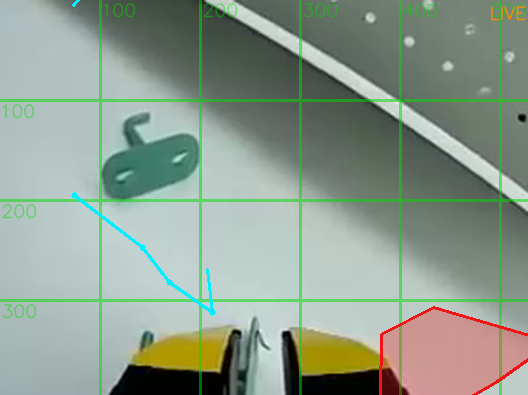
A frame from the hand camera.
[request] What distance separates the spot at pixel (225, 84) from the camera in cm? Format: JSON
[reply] {"answer_cm": 22.4}
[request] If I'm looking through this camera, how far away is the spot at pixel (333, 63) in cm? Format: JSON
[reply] {"answer_cm": 24.8}
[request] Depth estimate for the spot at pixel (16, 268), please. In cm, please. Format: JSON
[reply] {"answer_cm": 14.1}
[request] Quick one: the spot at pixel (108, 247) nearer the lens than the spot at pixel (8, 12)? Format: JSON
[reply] {"answer": true}
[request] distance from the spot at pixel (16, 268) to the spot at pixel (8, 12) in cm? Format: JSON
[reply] {"answer_cm": 18.9}
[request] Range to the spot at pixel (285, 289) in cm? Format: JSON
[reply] {"answer_cm": 16.6}
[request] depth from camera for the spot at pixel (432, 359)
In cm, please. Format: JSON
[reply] {"answer_cm": 16.0}
